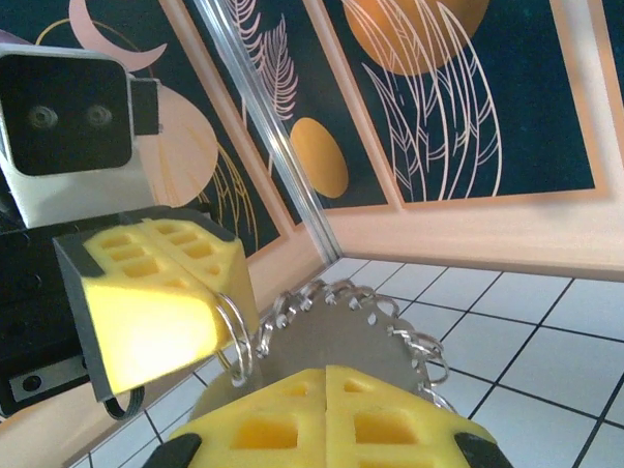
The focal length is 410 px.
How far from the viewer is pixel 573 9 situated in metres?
0.40

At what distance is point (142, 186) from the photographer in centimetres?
17.9

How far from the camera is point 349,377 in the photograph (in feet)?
0.27

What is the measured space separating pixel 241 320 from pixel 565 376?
16.22 inches

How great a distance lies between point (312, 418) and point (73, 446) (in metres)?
0.83

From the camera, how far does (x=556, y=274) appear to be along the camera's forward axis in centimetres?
54.5

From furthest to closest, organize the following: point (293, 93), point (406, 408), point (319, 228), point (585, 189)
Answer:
point (319, 228) > point (293, 93) > point (585, 189) > point (406, 408)

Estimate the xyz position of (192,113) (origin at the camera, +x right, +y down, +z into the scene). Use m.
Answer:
(-0.237, -0.240, 0.819)

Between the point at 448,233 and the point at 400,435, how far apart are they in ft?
2.14

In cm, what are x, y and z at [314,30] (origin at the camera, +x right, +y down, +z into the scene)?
(0.3, -33.5, 67.5)

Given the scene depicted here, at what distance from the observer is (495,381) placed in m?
0.43

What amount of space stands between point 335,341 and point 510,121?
0.48 meters

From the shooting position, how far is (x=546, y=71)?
1.465 feet

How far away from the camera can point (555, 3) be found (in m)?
0.41

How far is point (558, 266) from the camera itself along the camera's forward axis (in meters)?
0.55

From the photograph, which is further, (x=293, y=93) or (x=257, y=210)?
(x=257, y=210)

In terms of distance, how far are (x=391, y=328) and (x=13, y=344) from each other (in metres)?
0.13

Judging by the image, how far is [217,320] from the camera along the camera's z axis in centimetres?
10.8

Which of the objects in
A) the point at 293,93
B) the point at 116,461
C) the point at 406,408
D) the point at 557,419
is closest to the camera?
the point at 406,408

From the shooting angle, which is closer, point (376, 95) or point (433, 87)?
point (433, 87)

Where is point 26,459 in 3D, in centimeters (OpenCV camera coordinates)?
(-47.0, 37.0, 66.8)

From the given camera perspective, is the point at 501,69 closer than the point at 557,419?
No
